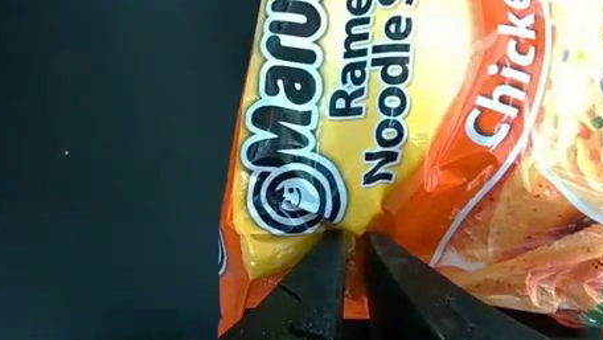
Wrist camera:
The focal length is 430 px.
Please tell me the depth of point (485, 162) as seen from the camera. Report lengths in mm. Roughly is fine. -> 91
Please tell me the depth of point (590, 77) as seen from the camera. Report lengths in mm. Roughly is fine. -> 95
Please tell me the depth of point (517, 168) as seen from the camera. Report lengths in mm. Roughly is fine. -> 90
